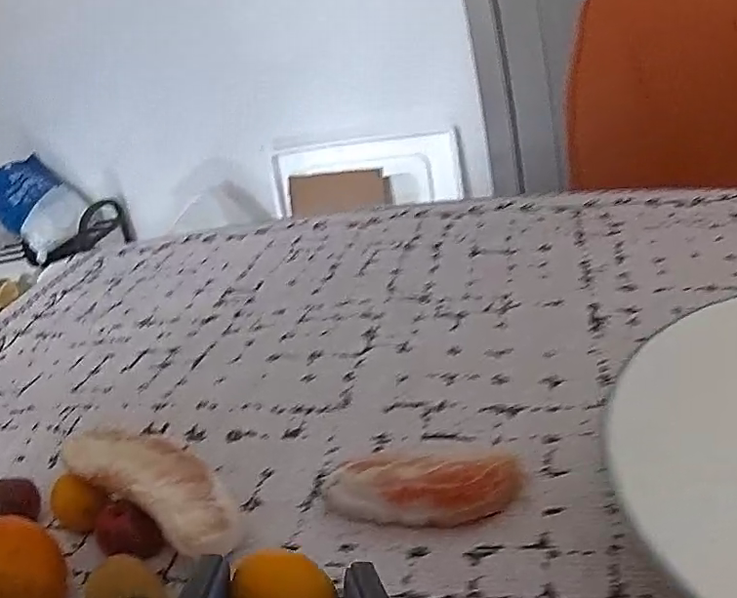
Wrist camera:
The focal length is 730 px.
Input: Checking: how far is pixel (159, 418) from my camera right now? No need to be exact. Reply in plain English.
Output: 321 millimetres from the camera.
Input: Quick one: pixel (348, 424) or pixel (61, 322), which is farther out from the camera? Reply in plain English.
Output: That's pixel (61, 322).
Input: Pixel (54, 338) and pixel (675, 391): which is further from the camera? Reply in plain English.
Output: It's pixel (54, 338).
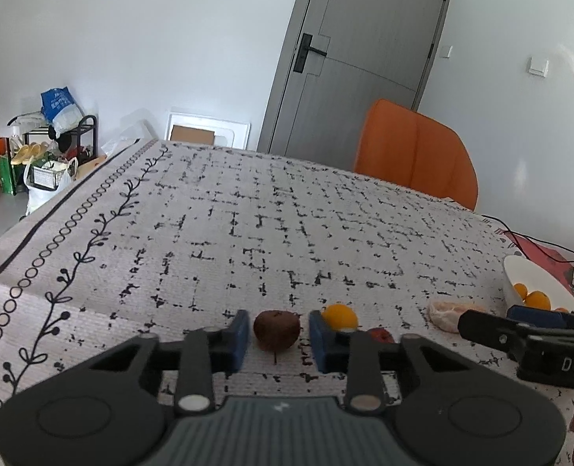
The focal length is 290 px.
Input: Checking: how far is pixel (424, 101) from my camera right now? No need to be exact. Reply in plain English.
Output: 1514 millimetres from the camera.
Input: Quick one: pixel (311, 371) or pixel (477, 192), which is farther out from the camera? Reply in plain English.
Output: That's pixel (477, 192).
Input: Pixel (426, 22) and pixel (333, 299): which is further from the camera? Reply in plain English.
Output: It's pixel (426, 22).
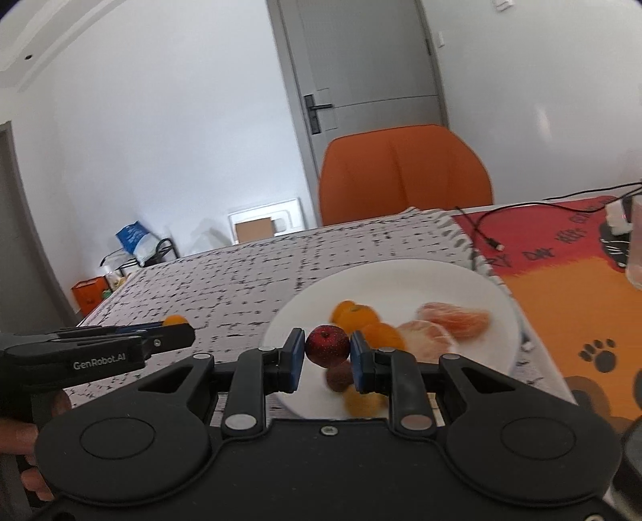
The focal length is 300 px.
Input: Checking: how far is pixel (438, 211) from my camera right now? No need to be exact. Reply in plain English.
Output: 527 millimetres from the camera.
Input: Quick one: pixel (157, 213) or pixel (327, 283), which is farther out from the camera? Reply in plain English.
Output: That's pixel (157, 213).
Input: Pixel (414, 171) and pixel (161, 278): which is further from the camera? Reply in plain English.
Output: It's pixel (414, 171).
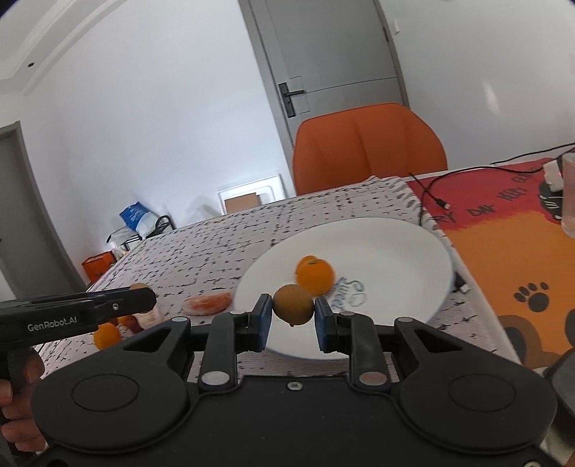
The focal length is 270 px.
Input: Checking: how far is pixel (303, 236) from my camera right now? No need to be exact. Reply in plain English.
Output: 327 millimetres from the camera.
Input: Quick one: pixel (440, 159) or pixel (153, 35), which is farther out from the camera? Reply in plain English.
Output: That's pixel (153, 35).
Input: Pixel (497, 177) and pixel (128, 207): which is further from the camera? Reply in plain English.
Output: It's pixel (128, 207).
